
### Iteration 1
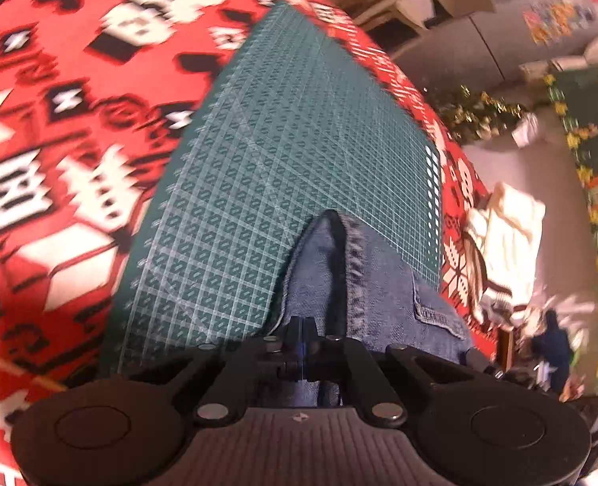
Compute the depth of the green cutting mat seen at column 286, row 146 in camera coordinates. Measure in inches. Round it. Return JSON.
{"value_in": 8}

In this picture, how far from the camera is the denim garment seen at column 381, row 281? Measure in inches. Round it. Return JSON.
{"value_in": 7}

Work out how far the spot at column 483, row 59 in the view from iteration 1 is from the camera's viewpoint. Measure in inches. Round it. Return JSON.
{"value_in": 47}

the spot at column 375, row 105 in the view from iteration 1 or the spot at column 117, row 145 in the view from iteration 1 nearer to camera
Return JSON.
{"value": "spot at column 117, row 145 in the view from iteration 1"}


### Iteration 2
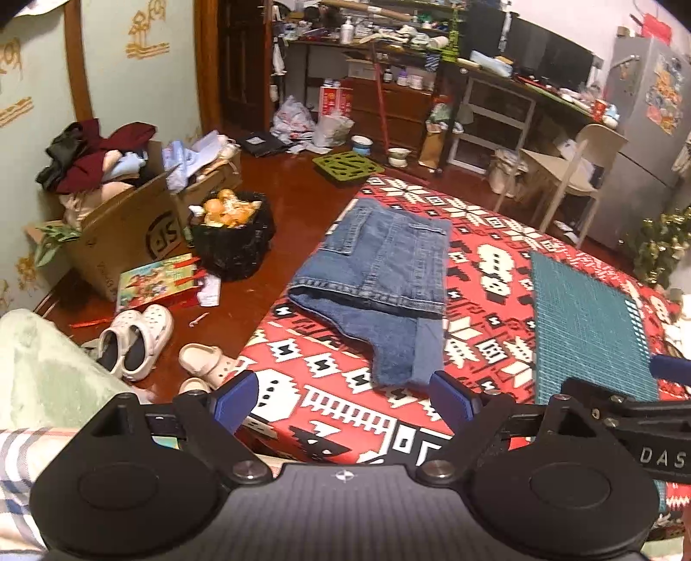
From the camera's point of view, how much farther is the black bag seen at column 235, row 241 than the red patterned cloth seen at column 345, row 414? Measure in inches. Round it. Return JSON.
{"value_in": 24}

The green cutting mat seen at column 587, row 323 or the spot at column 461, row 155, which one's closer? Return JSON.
{"value": "green cutting mat seen at column 587, row 323"}

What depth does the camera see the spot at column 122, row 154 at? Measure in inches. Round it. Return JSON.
{"value_in": 33}

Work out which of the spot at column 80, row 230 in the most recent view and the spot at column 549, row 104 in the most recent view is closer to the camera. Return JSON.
{"value": "spot at column 80, row 230 in the most recent view"}

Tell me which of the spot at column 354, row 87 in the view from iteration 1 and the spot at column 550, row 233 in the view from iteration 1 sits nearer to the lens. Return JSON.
{"value": "spot at column 354, row 87 in the view from iteration 1"}

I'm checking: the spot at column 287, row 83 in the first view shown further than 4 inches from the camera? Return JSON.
{"value": true}

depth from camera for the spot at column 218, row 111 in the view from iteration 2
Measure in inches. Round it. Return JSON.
{"value_in": 60}

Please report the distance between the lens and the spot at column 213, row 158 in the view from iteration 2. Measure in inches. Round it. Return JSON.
{"value_in": 49}

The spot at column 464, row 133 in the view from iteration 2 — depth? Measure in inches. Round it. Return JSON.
{"value_in": 72}

